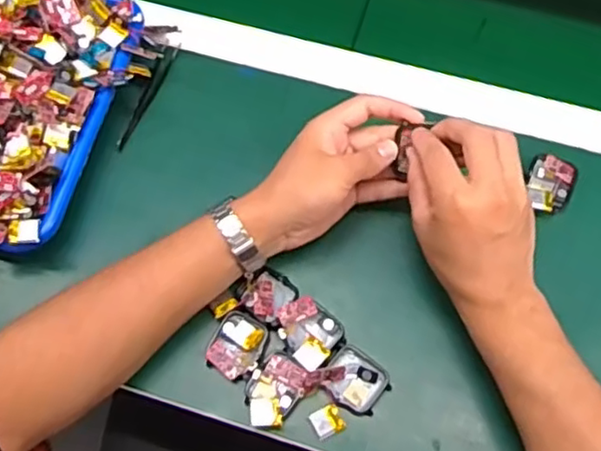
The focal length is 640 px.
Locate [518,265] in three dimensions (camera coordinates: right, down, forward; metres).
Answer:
(0.144, 0.027, 0.426)

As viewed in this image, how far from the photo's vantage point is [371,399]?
0.46m

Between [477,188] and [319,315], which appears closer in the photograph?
[477,188]

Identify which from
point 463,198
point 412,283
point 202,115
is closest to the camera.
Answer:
point 463,198

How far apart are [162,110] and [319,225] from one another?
190 millimetres

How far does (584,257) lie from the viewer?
510 mm

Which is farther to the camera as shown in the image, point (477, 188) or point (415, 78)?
point (415, 78)

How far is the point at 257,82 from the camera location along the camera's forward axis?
1.933 ft

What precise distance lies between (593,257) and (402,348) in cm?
17.2

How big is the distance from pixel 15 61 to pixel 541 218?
436mm

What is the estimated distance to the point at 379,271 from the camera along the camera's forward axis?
1.644 ft

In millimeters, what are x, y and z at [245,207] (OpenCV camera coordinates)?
(-39, -13, 455)

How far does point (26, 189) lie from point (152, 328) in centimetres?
15.0

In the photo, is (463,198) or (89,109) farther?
(89,109)

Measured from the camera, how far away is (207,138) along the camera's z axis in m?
0.57

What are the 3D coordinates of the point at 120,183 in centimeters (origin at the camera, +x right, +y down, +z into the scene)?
(-15.2, -3.5, 54.3)

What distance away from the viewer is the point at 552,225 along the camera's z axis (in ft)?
1.71

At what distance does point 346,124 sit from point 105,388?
254mm

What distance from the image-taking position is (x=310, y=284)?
49.5 centimetres

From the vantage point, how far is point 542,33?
582 millimetres

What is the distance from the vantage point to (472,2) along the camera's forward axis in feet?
1.93

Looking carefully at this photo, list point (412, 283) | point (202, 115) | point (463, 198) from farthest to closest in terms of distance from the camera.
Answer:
1. point (202, 115)
2. point (412, 283)
3. point (463, 198)

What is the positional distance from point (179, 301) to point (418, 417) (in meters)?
0.19
